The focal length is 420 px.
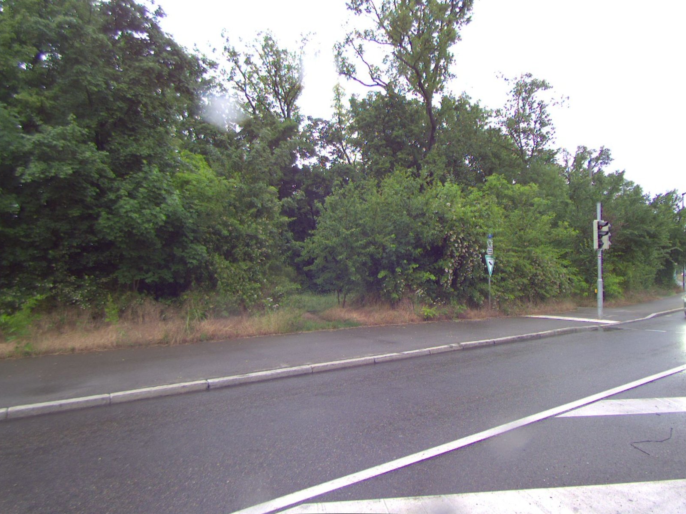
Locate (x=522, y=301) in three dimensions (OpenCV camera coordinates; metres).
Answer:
(7.14, 1.71, 16.61)

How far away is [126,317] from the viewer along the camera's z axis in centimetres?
1076

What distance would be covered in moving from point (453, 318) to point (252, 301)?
21.0ft

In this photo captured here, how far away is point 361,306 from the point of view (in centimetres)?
1413

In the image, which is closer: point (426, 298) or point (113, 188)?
point (113, 188)

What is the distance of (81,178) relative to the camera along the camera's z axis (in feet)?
33.5

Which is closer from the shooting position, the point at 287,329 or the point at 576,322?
the point at 287,329

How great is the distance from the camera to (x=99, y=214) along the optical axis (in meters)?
9.68

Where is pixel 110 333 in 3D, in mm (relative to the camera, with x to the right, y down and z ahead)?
(-5044, 1595, 9261)

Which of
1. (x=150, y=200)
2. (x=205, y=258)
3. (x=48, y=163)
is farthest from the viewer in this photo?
(x=205, y=258)

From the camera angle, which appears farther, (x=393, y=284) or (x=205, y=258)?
(x=393, y=284)

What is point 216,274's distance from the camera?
11646mm

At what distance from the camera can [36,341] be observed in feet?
27.7

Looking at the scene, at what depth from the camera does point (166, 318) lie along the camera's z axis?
35.6ft

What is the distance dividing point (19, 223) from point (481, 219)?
12404mm

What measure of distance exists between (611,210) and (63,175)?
22225 mm

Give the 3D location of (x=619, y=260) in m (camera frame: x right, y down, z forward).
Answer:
(14.94, 0.19, 22.55)

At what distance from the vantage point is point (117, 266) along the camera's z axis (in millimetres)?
10619

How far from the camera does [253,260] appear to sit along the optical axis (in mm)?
12456

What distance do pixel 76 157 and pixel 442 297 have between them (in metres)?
11.1

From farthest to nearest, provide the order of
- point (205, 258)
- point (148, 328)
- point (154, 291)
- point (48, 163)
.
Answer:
point (154, 291) → point (205, 258) → point (148, 328) → point (48, 163)

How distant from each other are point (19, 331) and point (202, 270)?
175 inches

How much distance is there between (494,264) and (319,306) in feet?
22.3
